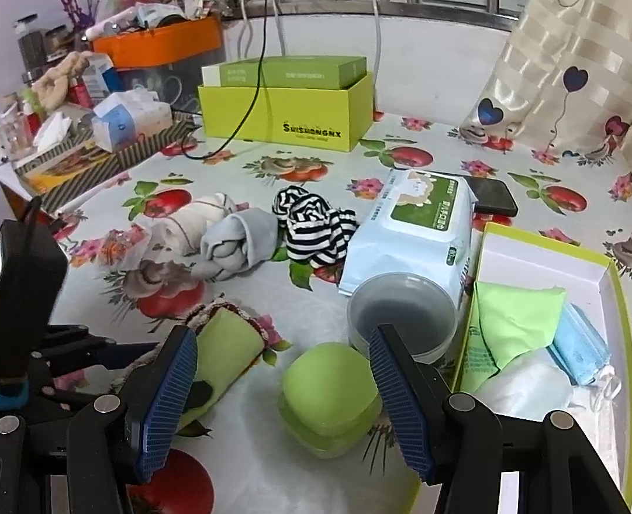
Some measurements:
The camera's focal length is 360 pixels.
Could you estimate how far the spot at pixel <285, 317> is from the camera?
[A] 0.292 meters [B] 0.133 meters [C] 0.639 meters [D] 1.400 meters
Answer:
[A] 0.292 meters
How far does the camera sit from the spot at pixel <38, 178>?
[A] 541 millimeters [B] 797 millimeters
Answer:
[A] 541 millimeters
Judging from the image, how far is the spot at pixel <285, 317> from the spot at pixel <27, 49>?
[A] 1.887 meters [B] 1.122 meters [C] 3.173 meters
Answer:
[B] 1.122 meters
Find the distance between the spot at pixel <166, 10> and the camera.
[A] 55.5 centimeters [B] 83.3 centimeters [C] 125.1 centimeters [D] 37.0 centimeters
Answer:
[A] 55.5 centimeters
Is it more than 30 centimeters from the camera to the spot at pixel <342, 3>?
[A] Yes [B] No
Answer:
[A] Yes
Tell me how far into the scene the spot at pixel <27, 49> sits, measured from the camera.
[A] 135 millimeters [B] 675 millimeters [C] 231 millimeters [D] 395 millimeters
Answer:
[B] 675 millimeters
